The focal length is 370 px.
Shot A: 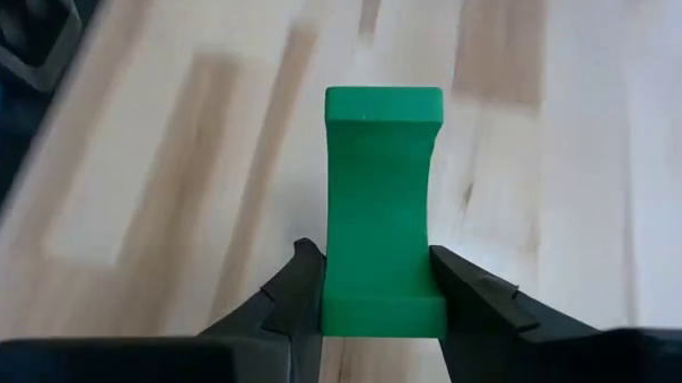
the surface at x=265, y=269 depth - 0.154 metres
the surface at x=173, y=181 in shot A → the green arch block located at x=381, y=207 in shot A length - 0.110 metres
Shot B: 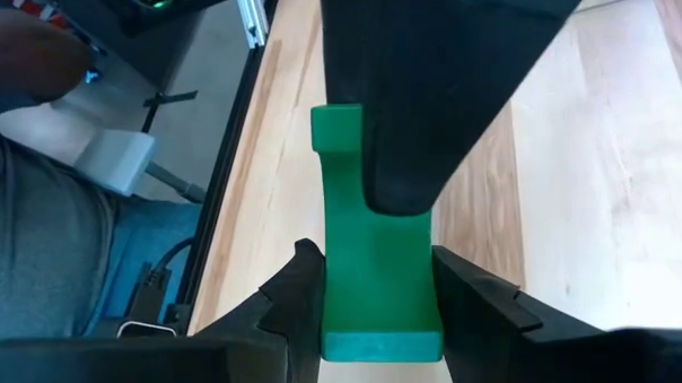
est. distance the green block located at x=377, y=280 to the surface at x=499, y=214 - 0.152 metres
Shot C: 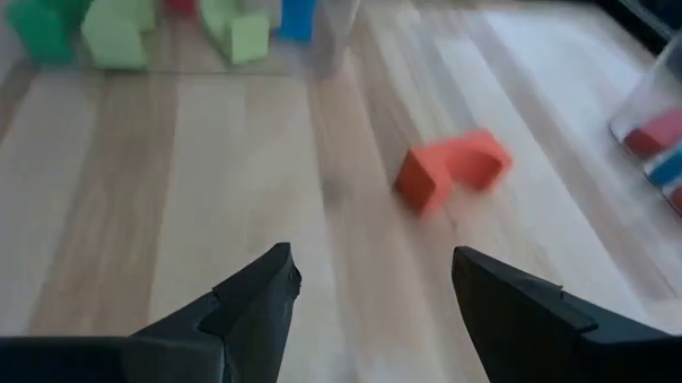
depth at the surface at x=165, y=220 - 0.188 metres
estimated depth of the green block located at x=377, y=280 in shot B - 0.089 metres
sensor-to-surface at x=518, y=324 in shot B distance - 0.060 metres
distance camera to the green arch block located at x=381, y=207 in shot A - 0.095 metres
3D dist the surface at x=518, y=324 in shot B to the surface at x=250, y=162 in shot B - 0.291 metres
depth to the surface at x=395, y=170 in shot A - 0.096 metres
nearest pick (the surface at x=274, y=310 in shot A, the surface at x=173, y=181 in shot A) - The surface at x=274, y=310 in shot A
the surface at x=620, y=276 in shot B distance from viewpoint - 0.176 metres
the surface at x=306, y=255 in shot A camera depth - 0.096 metres
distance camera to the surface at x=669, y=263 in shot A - 0.160 metres
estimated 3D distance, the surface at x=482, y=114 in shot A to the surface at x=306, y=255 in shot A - 0.127 metres
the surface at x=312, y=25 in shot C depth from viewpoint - 0.304 metres
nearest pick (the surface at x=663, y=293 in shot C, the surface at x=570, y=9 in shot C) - The surface at x=663, y=293 in shot C
